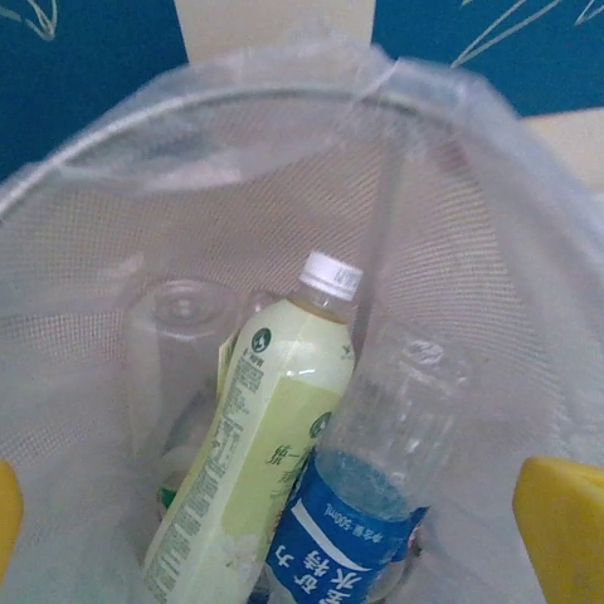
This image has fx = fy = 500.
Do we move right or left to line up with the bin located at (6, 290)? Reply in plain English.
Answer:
I'd say left.
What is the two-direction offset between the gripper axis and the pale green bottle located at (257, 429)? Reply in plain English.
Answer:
Move 0.3 cm to the left and 9.4 cm down.
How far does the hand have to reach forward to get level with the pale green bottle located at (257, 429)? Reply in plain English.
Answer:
12.8 cm along the approach axis.
